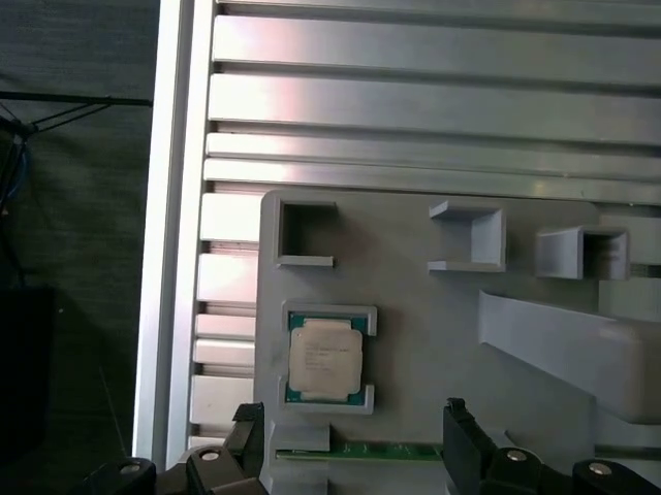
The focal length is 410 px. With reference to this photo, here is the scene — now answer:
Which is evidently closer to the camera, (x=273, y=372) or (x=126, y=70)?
(x=273, y=372)

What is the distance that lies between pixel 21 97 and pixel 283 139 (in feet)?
3.086

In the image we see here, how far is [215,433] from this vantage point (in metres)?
0.266

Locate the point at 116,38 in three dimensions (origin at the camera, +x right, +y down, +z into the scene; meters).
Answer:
(-0.601, -0.604, 1.147)

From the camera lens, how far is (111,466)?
99 millimetres

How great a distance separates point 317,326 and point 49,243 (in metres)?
1.167

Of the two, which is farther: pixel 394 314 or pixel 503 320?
pixel 394 314

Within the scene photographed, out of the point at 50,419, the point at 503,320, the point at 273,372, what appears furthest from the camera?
the point at 50,419

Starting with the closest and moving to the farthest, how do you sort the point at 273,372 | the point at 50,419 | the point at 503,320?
1. the point at 503,320
2. the point at 273,372
3. the point at 50,419

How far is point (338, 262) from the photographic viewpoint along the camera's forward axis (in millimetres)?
260

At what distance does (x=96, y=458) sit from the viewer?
3.615ft

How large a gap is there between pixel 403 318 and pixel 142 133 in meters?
1.108

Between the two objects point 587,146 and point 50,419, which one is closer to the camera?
point 587,146

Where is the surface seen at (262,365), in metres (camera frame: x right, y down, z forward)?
(-0.041, 0.072, 0.258)

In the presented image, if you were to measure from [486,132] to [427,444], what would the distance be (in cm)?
20.4

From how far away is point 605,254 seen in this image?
0.763 feet

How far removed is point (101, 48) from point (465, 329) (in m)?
1.308

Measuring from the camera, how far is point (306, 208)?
0.812 ft

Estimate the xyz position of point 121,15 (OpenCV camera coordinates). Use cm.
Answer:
(-58.7, -67.0, 114.9)

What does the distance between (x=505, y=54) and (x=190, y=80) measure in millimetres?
210

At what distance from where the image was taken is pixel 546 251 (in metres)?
0.250

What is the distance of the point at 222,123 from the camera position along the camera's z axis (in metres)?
0.273

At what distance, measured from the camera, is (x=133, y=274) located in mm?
1119
